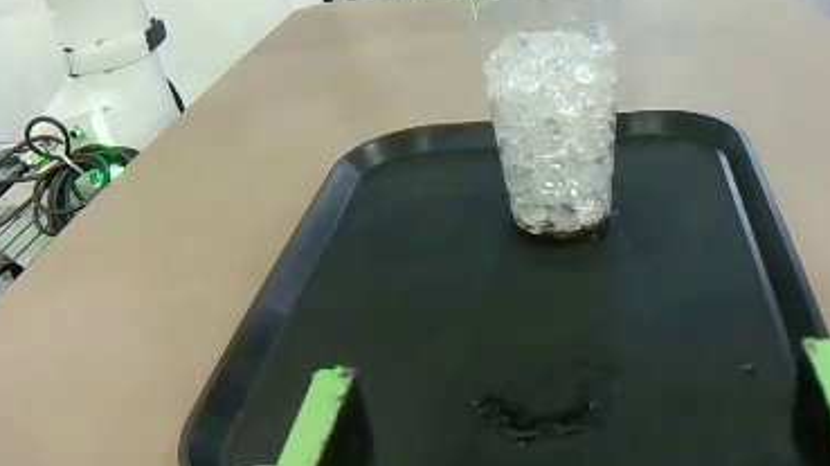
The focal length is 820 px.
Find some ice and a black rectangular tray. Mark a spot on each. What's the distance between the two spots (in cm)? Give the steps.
Ice: pixel (549, 79), depth ~ 37.5 cm
Black rectangular tray: pixel (570, 395), depth ~ 30.6 cm
Difference across the image ~ 12.5 cm
Depth difference = 37.5 - 30.6 = 6.9 cm
Total distance = sqrt(difference across the image**2 + depth difference**2) = sqrt(12.5**2 + 6.9**2) = 14.3 cm
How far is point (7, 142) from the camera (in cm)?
219.2
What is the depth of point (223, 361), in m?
0.33
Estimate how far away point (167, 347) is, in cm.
36.6
